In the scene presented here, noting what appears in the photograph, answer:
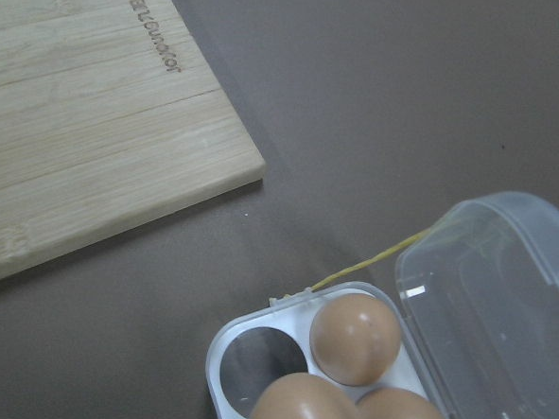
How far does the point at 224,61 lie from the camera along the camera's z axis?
12.86 inches

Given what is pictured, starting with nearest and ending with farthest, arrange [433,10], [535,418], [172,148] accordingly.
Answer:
[535,418] < [172,148] < [433,10]

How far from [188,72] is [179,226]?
4.18 inches

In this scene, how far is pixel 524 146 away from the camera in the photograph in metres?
0.348

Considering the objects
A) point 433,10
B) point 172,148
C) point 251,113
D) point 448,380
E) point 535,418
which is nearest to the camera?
point 535,418

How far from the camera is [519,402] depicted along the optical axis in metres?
0.197

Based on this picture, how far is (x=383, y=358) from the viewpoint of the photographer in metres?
0.197

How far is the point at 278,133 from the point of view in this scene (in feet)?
1.008

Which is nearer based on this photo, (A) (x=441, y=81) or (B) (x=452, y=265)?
(B) (x=452, y=265)

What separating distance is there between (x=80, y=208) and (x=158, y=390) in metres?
0.105

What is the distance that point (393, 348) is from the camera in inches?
7.83

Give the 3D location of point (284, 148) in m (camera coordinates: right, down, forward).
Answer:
(0.003, -0.042, 0.303)

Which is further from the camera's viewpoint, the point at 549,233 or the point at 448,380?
the point at 448,380

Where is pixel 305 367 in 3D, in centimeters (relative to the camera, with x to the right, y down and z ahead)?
(1.3, 7.8, 21.7)

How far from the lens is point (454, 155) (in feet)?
1.080

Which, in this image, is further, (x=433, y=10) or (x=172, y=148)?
(x=433, y=10)

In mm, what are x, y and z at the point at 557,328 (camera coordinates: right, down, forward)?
(107, 46, 168)

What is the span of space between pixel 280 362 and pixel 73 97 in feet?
0.652

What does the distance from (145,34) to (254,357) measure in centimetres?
22.4

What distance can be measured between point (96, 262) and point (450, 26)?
0.355 m

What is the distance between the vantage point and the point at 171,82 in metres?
0.287

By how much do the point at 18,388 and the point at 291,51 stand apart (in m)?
0.284

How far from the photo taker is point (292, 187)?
0.951ft
